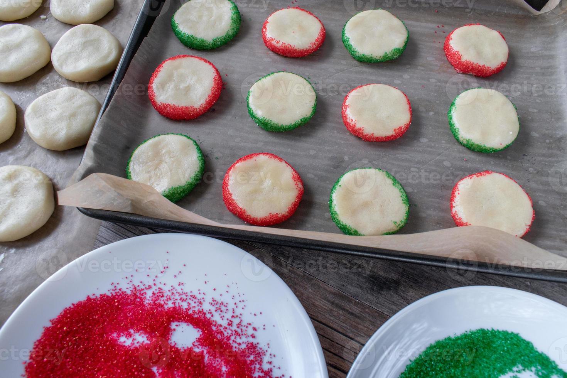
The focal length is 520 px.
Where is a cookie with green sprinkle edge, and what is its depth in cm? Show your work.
Position in the image: (368, 203)
Edge pixels: (330, 197), (409, 208)
Apparent size = √((409 − 330)² + (208 − 197)²) = 80 px
True size ≈ 5.2 cm
Distance from the camera = focal length × true size ÷ apparent size = 520 × 5.2 ÷ 80 = 33.8 cm
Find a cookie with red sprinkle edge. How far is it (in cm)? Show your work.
Position in the image: (492, 203)
Edge pixels: (451, 192), (534, 215)
Apparent size = √((534 − 451)² + (215 − 192)²) = 86 px
True size ≈ 5.6 cm
Distance from the camera = focal length × true size ÷ apparent size = 520 × 5.6 ÷ 86 = 33.9 cm
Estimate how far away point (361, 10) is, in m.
0.42
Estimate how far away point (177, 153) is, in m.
0.35
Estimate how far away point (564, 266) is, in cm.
28.7
